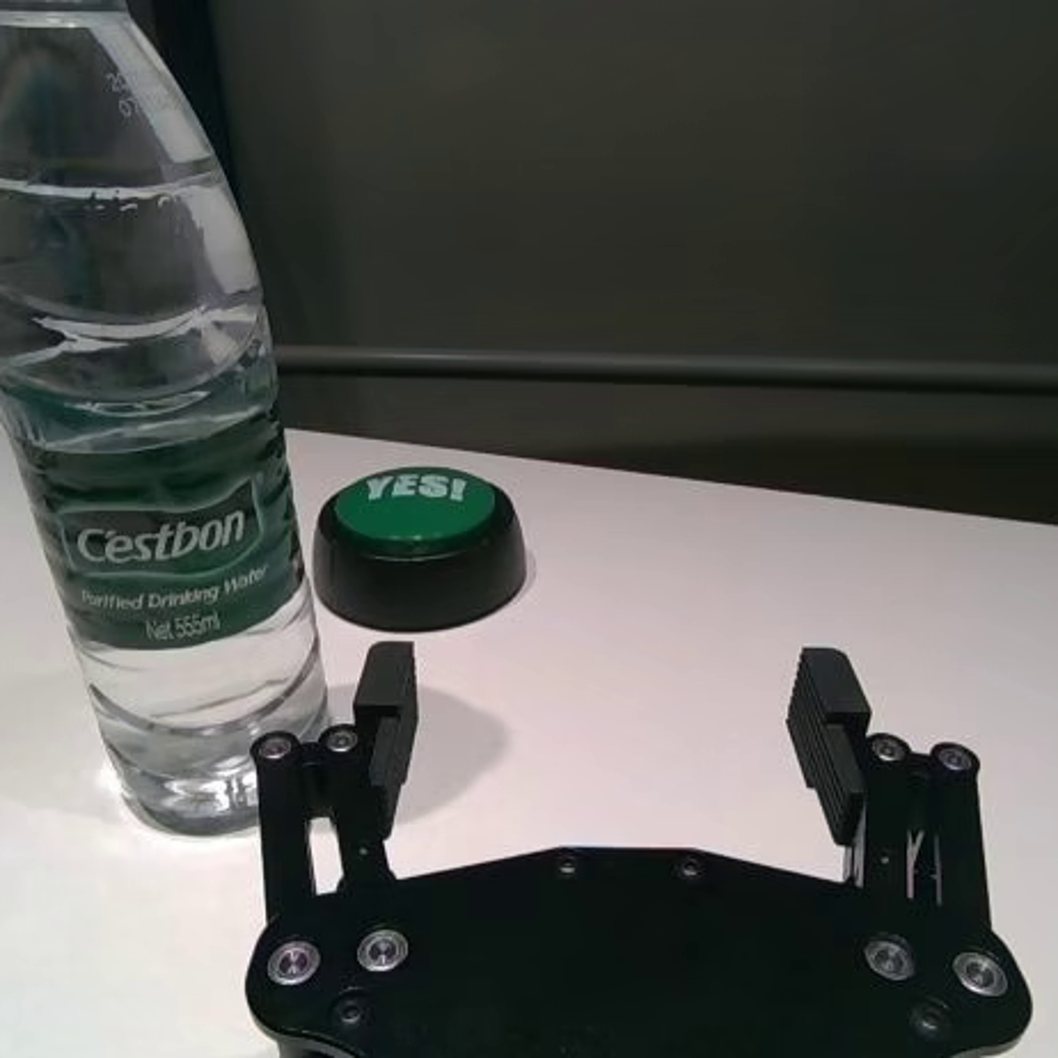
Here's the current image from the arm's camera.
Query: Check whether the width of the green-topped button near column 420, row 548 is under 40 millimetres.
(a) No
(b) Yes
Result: a
